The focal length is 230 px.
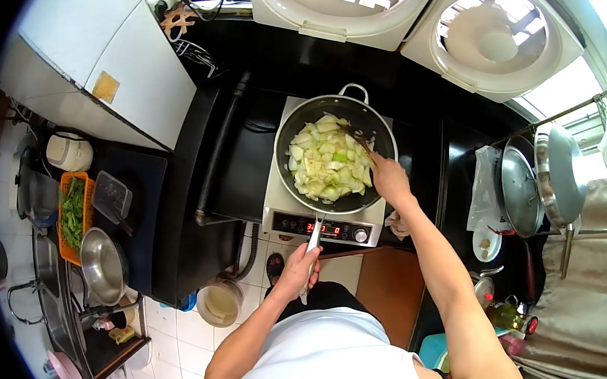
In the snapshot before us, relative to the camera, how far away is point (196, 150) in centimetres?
62.3

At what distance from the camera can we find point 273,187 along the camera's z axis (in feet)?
2.151

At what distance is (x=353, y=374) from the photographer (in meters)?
0.212

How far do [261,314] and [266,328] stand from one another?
0.101 ft

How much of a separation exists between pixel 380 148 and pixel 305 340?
1.776 feet

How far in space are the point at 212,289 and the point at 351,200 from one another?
3.386 ft

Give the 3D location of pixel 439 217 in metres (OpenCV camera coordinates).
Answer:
(0.429, 0.092, 0.645)

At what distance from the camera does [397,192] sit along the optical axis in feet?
1.463

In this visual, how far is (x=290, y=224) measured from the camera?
2.173ft

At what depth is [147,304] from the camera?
4.182ft

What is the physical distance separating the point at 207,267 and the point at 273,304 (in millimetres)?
891

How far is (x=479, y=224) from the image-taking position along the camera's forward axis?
60.7cm

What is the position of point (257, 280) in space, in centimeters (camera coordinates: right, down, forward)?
(-30.0, 55.6, 133.9)

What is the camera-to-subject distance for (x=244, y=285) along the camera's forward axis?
4.404 ft

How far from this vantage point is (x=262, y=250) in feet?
4.564

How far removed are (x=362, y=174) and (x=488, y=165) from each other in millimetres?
445

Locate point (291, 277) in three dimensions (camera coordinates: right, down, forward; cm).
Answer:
(-2.9, 18.1, 45.4)
